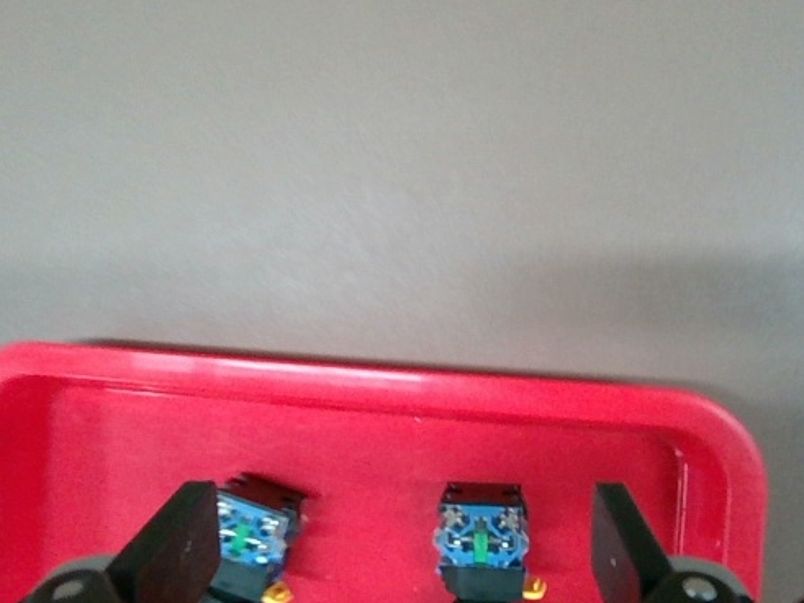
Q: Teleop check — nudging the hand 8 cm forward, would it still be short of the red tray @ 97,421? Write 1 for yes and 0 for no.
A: 1
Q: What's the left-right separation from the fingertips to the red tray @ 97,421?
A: 6.0 in left
